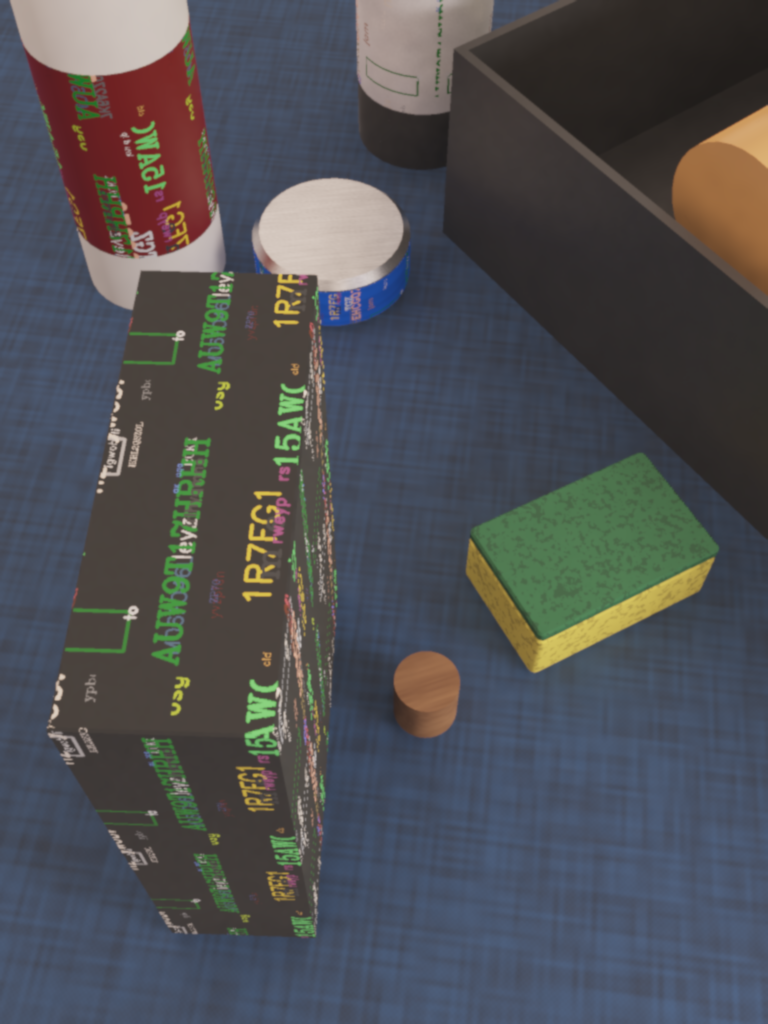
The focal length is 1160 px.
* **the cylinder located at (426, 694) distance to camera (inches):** 18.9
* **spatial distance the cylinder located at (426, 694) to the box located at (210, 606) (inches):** 7.7
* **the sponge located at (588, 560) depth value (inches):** 19.9
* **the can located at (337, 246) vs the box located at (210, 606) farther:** can
